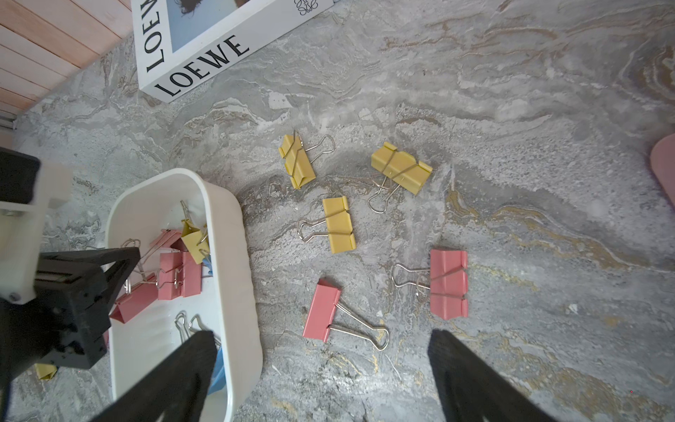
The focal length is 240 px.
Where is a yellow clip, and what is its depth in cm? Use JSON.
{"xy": [394, 163], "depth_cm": 21.5}
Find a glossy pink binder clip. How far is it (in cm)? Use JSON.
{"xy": [320, 324], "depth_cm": 23.4}
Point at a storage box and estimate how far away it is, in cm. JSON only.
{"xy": [193, 37], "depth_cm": 29.1}
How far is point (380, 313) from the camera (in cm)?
22.6
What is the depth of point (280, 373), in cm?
25.6
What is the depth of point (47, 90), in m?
0.54
